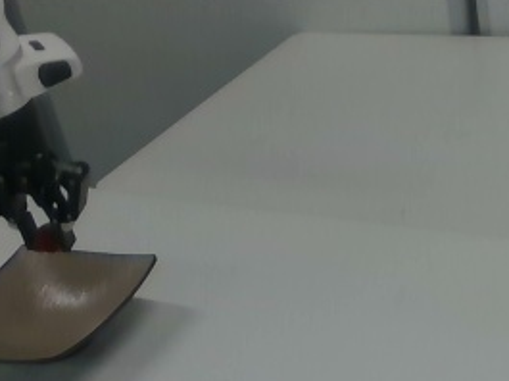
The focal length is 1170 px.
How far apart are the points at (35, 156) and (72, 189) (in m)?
0.047
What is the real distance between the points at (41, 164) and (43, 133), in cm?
3.0
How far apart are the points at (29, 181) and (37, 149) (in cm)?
3.8
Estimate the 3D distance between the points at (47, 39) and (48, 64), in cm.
4.7
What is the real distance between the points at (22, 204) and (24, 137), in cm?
11.9
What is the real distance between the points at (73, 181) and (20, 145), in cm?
6.3
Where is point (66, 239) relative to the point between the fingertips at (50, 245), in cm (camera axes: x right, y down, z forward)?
2.1, -0.5, -2.0
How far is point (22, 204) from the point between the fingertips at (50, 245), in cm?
5.2
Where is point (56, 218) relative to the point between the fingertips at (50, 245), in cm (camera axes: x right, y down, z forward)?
1.8, -2.6, -4.6
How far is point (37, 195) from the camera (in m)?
1.164
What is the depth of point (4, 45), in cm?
106.1
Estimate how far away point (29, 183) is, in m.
1.152
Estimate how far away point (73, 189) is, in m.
1.155
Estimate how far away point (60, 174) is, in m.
1.156
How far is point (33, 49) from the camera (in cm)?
110.5
